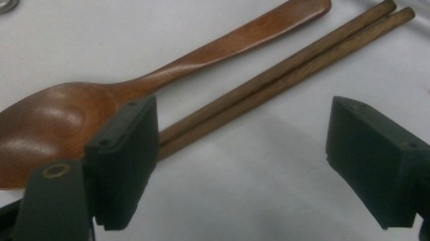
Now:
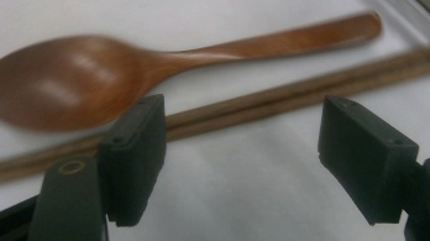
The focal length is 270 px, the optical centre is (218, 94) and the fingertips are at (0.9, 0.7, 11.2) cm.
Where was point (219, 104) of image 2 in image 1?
[193, 114]
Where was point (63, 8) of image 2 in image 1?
[31, 67]
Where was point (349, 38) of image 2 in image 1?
[301, 19]
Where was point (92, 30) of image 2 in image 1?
[59, 80]
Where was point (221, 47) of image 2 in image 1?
[179, 61]
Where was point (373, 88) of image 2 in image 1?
[338, 58]
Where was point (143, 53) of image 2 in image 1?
[110, 88]
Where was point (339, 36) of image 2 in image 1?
[290, 19]
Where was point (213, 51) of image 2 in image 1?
[171, 67]
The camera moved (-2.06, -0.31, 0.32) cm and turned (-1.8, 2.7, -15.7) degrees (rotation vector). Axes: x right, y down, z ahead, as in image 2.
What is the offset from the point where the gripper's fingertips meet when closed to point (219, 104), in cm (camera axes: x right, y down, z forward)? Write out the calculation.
Match in image 1: (193, 114)
Lens distortion: small
With the camera's turn undone = (193, 114) rotated by (1.8, -2.7, 15.7) degrees = (177, 96)
Parallax in x = 177 − 219 = -42 px
Pixels from centre = 177 − 218 = -41 px
Depth = (focal length × move right − pixels from centre × move ahead) / parallax = (270 × (-2.06) − (-41) × 0.32) / (-42) = (-556.2 − (-13.12)) / (-42) = -543.08 / (-42) = 12.9 cm
Right of the camera = (x − centre x) × depth / focal length = (219 − 218) × 12.9 / 270 = 0.0 cm
Down from the camera = (y − centre y) × depth / focal length = (104 − 94) × 12.9 / 270 = 0.5 cm
Offset = (right, down, depth) − fingertips = (0.0, 0.5, 12.9) − (0.9, 0.7, 11.2) = (-0.9, -0.2, 1.7) cm
Between the fingers? no
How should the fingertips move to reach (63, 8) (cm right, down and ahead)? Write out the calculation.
Match in image 1: (31, 67)
Lens distortion: small
With the camera's turn undone = (31, 67) rotated by (1.8, -2.7, 15.7) degrees = (27, 4)
Parallax in x = 27 − 63 = -36 px
Pixels from centre = 27 − 218 = -191 px
Depth = (focal length × move right − pixels from centre × move ahead) / parallax = (270 × (-2.06) − (-191) × 0.32) / (-36) = (-556.2 − (-61.12)) / (-36) = -495.08 / (-36) = 13.8 cm
Right of the camera = (x − centre x) × depth / focal length = (63 − 218) × 13.8 / 270 = -7.9 cm
Down from the camera = (y − centre y) × depth / focal length = (8 − 94) × 13.8 / 270 = -4.4 cm
Offset = (right, down, depth) − fingertips = (-7.9, -4.4, 13.8) − (0.9, 0.7, 11.2) = (-8.8, -5.1, 2.6) cm
Between the fingers? no
